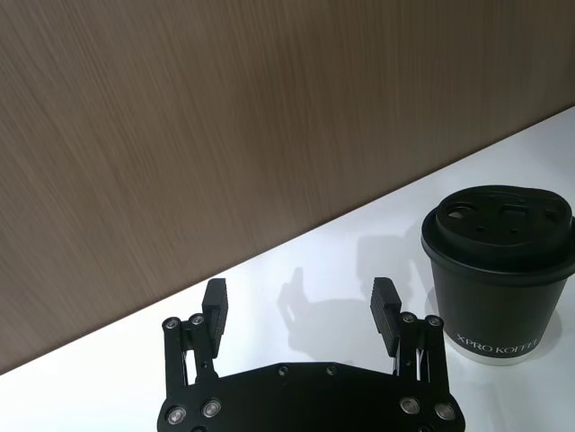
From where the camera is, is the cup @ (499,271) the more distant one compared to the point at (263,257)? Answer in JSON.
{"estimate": false}

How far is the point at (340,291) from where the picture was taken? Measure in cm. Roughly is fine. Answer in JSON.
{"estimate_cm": 34}

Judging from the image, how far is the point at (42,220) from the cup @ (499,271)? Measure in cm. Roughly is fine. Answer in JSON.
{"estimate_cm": 35}

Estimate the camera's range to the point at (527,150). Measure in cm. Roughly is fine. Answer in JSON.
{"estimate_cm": 49}

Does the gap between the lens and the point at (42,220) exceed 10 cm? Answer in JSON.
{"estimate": true}

